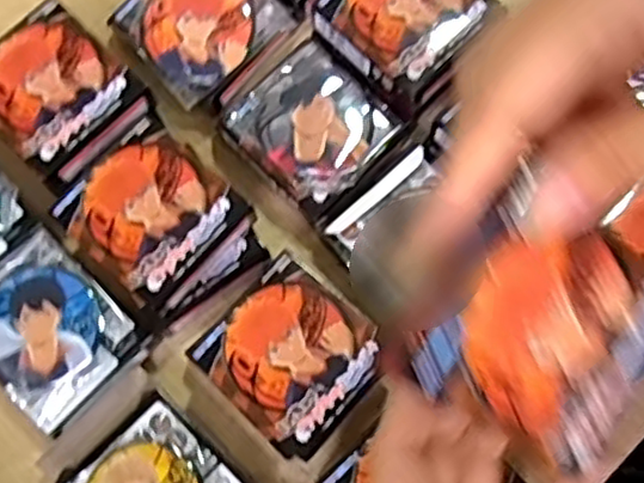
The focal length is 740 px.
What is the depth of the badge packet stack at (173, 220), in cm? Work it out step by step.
Edge pixels: (107, 145), (234, 280)
Real span ≈ 8.9 cm
Span in the image = sqrt((234 - 107)^2 + (280 - 145)^2) = 185 px
Distance from the camera = focal length * real span / span in the image = 740 * 8.9 / 185 = 35.6 cm
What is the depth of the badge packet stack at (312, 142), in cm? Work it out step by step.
Edge pixels: (243, 84), (353, 191)
Real span ≈ 7.7 cm
Span in the image = sqrt((353 - 243)^2 + (191 - 84)^2) = 153 px
Distance from the camera = focal length * real span / span in the image = 740 * 7.7 / 153 = 37.2 cm
